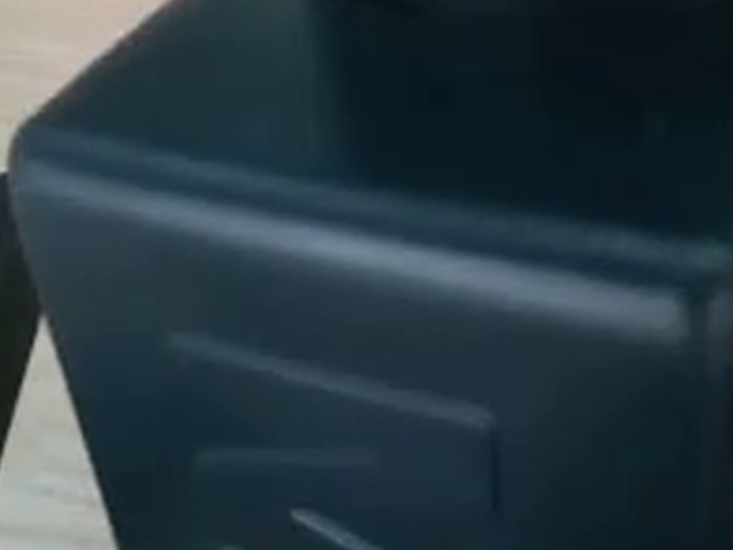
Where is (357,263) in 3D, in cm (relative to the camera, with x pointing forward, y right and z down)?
(5.9, 0.0, -0.1)

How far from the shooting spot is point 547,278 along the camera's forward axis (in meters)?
0.05

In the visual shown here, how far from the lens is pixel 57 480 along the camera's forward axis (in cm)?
18.2

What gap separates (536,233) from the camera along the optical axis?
0.06 metres

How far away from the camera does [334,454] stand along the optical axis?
0.216ft

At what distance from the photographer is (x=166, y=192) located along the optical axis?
6.3 centimetres

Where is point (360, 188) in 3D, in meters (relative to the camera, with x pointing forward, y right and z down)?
(0.060, 0.000, -0.004)

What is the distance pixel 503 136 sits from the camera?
0.201 ft

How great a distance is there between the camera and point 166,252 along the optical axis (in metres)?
0.06

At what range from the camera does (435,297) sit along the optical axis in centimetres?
5.7

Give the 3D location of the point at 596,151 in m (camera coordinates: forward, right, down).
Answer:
(0.059, 0.011, -0.006)

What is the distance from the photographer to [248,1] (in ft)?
0.25
